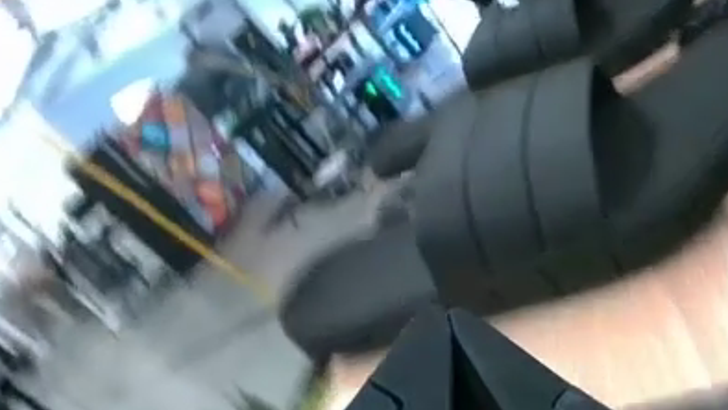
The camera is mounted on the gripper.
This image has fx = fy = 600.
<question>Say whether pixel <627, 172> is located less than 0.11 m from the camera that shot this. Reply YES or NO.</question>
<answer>NO.</answer>
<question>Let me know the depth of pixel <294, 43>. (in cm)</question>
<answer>454.8</answer>
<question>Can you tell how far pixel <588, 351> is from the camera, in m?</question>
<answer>0.197</answer>
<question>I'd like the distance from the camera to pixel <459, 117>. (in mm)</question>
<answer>271</answer>
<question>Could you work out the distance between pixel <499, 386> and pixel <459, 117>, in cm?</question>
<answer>20.9</answer>
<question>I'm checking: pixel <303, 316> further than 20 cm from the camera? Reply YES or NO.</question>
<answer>YES.</answer>
